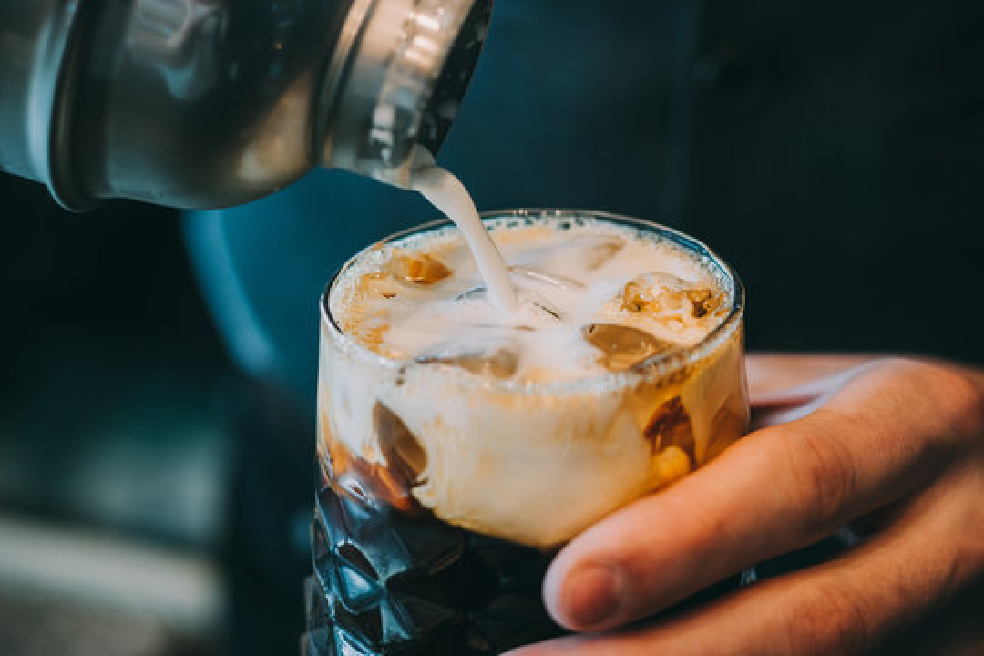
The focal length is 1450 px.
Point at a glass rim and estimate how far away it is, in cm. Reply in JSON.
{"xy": [578, 383], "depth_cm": 27.7}
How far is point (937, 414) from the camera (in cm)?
33.5
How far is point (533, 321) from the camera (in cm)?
30.8
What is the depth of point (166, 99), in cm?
28.1
